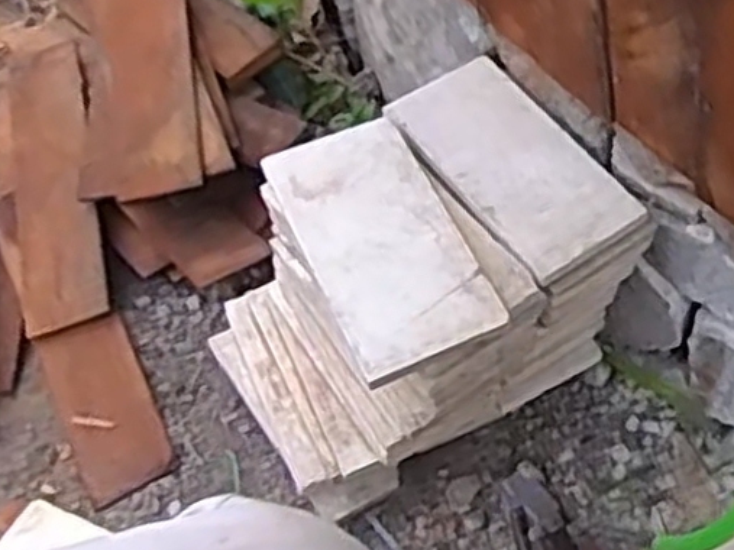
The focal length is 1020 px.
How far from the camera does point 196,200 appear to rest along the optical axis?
3.358 feet

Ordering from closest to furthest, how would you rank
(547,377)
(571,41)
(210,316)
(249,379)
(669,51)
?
(669,51), (571,41), (547,377), (249,379), (210,316)

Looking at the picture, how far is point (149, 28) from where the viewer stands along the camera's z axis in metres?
1.087

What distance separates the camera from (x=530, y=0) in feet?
2.278

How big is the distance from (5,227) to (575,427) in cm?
59.4

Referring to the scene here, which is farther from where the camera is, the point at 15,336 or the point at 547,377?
the point at 15,336

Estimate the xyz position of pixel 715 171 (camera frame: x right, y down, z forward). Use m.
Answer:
(0.220, -0.065, 0.617)

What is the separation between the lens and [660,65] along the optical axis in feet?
1.947

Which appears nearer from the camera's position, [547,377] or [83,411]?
[547,377]

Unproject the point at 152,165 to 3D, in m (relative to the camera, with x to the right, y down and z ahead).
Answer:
(-0.193, -0.102, 0.987)

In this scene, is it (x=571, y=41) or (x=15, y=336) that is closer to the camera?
(x=571, y=41)

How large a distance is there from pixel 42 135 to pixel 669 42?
750 millimetres

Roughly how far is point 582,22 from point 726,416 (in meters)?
0.358

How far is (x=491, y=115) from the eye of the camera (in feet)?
2.555

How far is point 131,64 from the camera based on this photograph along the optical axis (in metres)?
1.074

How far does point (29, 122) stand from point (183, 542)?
72.2 cm

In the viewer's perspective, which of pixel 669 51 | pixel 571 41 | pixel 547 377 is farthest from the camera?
pixel 547 377

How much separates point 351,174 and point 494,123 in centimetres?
12.1

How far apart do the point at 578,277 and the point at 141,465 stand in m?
0.450

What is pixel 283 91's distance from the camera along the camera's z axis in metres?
1.148

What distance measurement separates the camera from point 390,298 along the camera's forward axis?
67.9cm

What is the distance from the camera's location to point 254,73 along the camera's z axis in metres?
1.116

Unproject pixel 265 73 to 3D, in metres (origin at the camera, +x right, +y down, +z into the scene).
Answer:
(-0.106, -0.219, 1.130)
